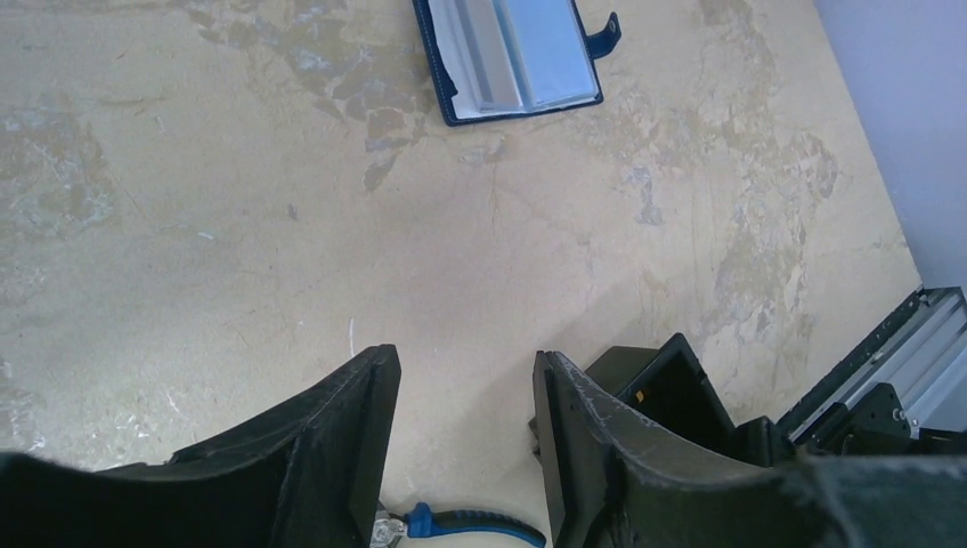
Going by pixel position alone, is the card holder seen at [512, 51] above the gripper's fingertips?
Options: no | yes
yes
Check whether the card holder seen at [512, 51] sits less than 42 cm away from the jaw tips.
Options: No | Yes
Yes
